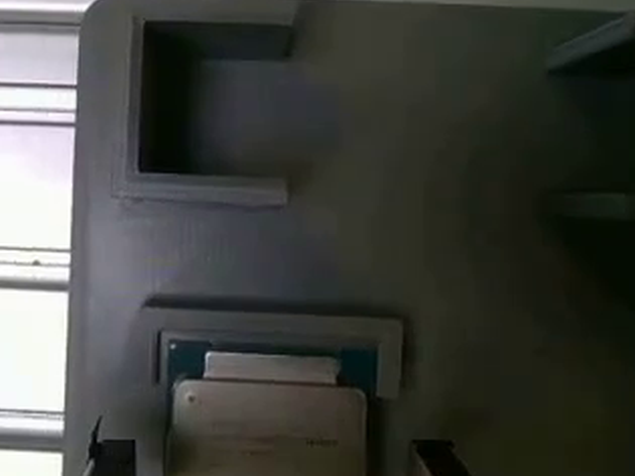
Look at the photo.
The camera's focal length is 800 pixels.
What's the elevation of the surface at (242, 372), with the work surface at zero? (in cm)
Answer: 2.0 cm
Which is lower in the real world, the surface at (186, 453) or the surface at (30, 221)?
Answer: the surface at (30, 221)
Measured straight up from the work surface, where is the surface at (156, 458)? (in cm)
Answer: 1.6 cm
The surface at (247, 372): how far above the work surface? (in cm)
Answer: 2.0 cm
